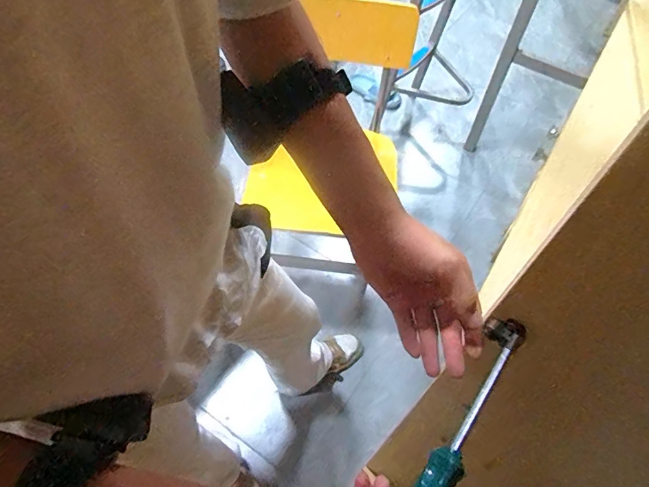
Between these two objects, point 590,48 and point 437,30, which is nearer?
point 437,30

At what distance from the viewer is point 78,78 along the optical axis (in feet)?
0.589

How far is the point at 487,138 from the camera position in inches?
68.29

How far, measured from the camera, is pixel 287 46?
1.115 feet

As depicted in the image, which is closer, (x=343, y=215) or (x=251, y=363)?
(x=343, y=215)

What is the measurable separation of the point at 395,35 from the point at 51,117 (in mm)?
1013

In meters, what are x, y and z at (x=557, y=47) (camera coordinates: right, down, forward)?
(1.121, -0.940, 2.117)

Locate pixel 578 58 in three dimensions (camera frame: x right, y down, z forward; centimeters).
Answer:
(115.8, -84.3, 200.4)

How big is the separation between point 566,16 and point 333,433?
220.3 cm

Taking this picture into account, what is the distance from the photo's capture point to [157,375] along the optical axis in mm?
309

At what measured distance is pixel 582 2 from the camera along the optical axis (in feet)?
6.920

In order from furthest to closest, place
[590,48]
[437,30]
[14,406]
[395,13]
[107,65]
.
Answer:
[590,48] → [437,30] → [395,13] → [14,406] → [107,65]

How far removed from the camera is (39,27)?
0.523 feet

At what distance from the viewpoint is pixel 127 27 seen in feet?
0.619

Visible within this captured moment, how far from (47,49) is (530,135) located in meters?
1.864

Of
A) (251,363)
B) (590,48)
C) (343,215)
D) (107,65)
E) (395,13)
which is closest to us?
(107,65)

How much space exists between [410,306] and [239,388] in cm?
92.1

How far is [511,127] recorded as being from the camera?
1.788 meters

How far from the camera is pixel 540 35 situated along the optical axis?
2.216 metres

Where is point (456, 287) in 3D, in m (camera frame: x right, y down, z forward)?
(0.102, 0.034, 0.339)

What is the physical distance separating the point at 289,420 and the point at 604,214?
93.3 cm

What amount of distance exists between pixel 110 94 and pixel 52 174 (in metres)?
0.043

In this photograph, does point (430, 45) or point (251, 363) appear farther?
point (430, 45)
